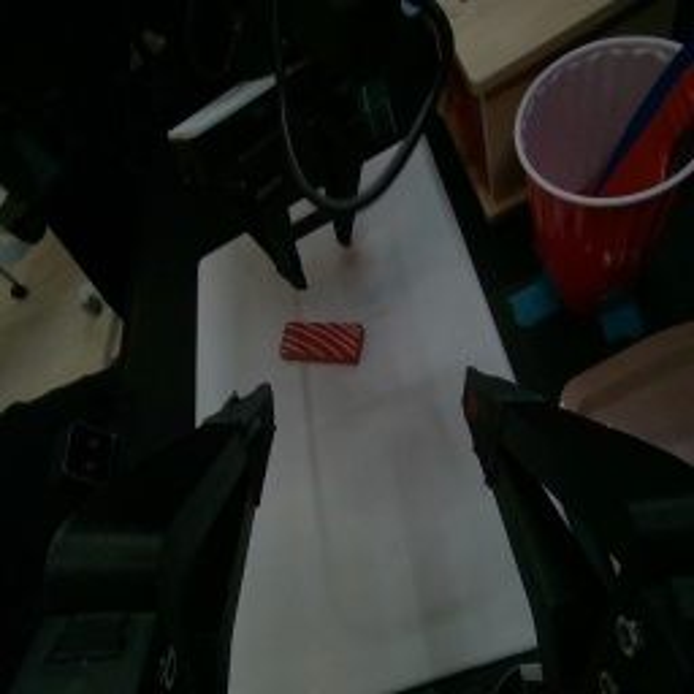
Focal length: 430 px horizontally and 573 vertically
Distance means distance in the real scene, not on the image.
Q: Measure the point at (50, 313) to the point at (657, 283), straight line. Tell me briefly.
A: About 242.1 centimeters.
Q: Taking depth into account, what's the distance between the point at (508, 107) and the point at (261, 532)? Tell me briefly.
A: Roughly 29.5 centimeters in a straight line.
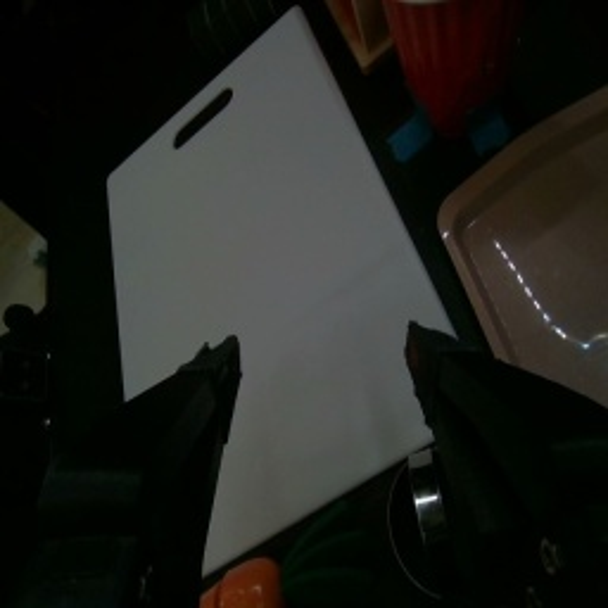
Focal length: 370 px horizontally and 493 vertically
Q: Measure the point at (112, 478) to the point at (319, 89), straight line. Tell me briefly.
A: About 33.5 centimeters.
Q: Taking depth into account, what's the distance between the point at (131, 243) and the point at (136, 271)? Tell me briefly.
A: Roughly 3.3 centimeters in a straight line.
